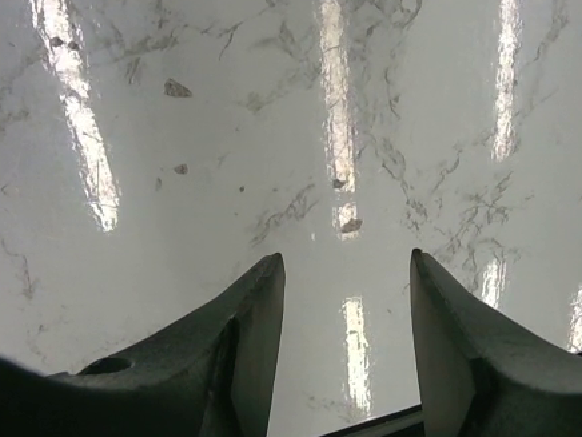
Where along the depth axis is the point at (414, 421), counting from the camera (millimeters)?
Its depth is about 332 mm.

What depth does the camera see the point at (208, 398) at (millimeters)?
73 mm, roughly.

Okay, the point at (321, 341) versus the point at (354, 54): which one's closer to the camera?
The point at (354, 54) is closest.

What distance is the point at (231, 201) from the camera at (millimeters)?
238 mm or so.

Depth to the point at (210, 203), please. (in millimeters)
The camera is 236 mm from the point at (210, 203).

